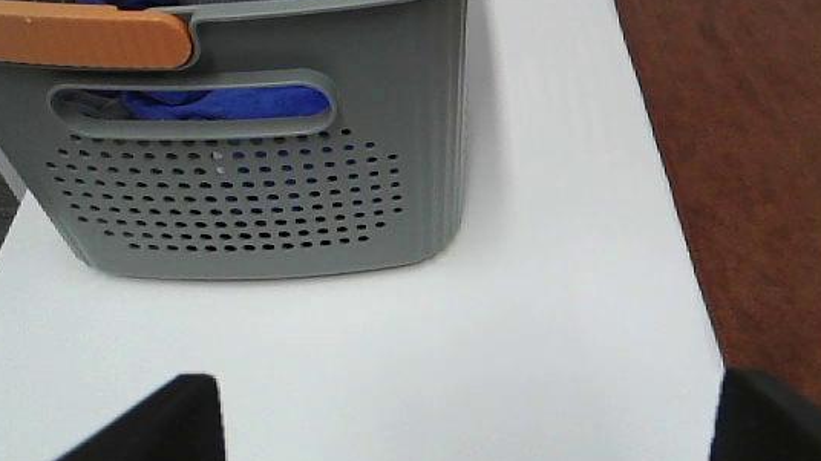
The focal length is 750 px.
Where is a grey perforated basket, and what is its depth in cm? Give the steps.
Location: (353, 187)
Opposite edges: (52, 219), (462, 57)
Size in the image = sqrt((462 - 52)^2 + (219 - 57)^2) = 441 px
True size ≈ 23.1 cm
Depth = focal length * true size / size in the image = 750 * 23.1 / 441 = 39.3 cm
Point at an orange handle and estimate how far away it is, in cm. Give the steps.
Location: (52, 34)
Opposite edges: (84, 65), (87, 4)
Size in the image = sqrt((87 - 84)^2 + (65 - 4)^2) = 61 px
True size ≈ 2.4 cm
Depth = focal length * true size / size in the image = 750 * 2.4 / 61 = 29.5 cm
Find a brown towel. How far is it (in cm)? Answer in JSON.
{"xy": [795, 54], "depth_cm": 59.8}
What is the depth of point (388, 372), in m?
0.409
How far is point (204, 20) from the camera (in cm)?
29.4
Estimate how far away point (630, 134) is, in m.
0.537
